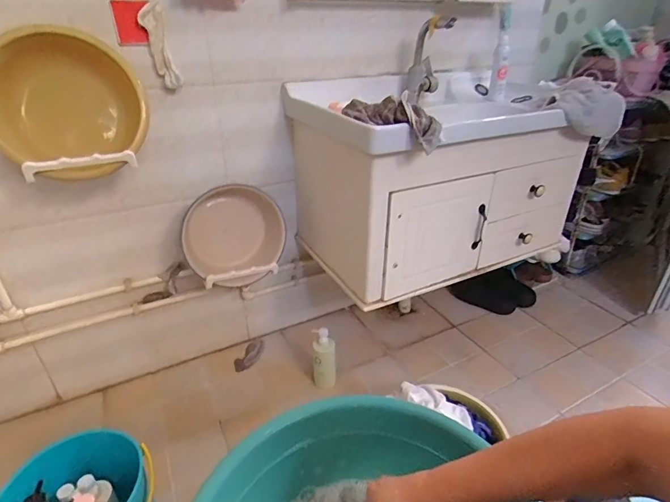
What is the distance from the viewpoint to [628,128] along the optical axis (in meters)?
1.562

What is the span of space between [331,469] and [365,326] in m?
0.992

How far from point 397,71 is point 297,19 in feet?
1.264

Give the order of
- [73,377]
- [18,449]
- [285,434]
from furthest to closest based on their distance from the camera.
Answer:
[73,377] > [18,449] > [285,434]

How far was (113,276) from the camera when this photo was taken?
1.162 m

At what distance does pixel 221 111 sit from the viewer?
112.2cm

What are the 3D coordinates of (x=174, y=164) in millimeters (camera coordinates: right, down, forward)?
(-443, -239, 1121)

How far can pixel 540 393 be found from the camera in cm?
129.2

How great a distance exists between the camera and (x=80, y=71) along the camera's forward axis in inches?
34.92

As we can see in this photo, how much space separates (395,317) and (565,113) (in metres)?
0.928

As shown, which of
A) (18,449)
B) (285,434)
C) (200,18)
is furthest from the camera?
(18,449)

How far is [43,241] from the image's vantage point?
104.5 centimetres

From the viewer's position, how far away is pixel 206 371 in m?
1.345

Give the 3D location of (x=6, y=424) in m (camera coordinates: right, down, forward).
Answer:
(-0.935, 0.493, 1.153)

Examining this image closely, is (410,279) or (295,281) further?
(295,281)

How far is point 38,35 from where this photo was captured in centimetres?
79.3

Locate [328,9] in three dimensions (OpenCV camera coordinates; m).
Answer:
(-0.018, -0.650, 1.092)

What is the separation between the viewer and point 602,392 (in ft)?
4.197

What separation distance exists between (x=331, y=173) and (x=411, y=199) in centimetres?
23.4

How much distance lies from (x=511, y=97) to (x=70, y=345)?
5.341 ft

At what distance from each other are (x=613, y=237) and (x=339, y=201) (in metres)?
1.579

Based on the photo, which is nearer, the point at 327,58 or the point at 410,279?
the point at 410,279

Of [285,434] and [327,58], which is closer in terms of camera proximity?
[285,434]
